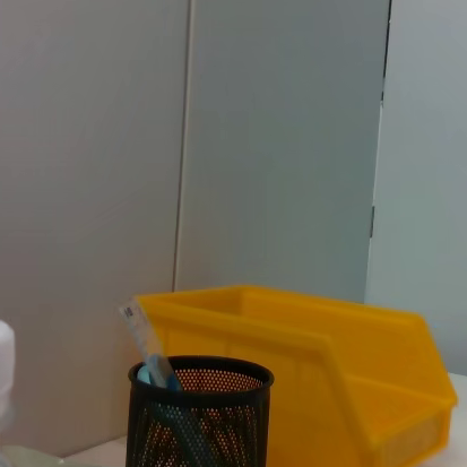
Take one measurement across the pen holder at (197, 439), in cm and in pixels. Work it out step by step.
Physical span ≈ 7.6 cm
Edges: (128, 428), (267, 434)
Apparent span = √((267 − 128)² + (434 − 428)²) = 139 px
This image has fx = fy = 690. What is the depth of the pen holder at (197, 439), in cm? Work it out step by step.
Depth = focal length × physical span ÷ apparent span = 690 × 7.6 ÷ 139 = 37.7 cm
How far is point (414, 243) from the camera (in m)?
0.930
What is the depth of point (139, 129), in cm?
56.2
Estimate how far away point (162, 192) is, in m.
0.591
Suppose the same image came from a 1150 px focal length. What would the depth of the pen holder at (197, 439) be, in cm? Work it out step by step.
Depth = focal length × physical span ÷ apparent span = 1150 × 7.6 ÷ 139 = 62.9 cm
